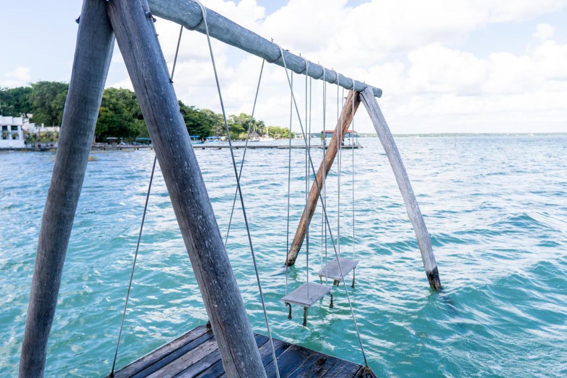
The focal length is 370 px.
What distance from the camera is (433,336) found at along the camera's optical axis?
16.5 feet

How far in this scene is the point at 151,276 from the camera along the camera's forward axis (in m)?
7.27

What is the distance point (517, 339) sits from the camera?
16.6 ft

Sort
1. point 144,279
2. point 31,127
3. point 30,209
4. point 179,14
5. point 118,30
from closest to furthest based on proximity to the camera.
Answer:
point 118,30
point 179,14
point 144,279
point 30,209
point 31,127

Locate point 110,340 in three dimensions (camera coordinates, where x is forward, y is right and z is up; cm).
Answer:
(508, -237, -208)

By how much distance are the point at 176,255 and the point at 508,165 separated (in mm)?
37024

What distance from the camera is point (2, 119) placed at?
53688 mm

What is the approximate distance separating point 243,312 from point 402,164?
4531mm

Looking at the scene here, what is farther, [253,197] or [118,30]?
[253,197]

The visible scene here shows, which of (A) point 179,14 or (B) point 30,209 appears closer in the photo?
(A) point 179,14

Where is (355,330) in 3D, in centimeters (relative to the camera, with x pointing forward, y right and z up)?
(513, 99, -196)

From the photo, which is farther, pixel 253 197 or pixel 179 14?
pixel 253 197

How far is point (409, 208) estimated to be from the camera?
5.68 metres

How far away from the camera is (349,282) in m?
6.86

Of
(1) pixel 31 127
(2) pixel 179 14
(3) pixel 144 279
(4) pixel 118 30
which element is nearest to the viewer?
(4) pixel 118 30

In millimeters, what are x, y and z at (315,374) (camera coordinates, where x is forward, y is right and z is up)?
(3080, 264, -1545)

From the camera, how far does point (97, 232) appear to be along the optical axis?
10.8 m

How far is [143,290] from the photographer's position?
668cm

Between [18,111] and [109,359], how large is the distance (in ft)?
250

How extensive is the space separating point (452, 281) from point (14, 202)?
677 inches

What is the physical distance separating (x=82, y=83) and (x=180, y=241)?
794 cm

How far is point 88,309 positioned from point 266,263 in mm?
3455

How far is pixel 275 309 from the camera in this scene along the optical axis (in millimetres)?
5844
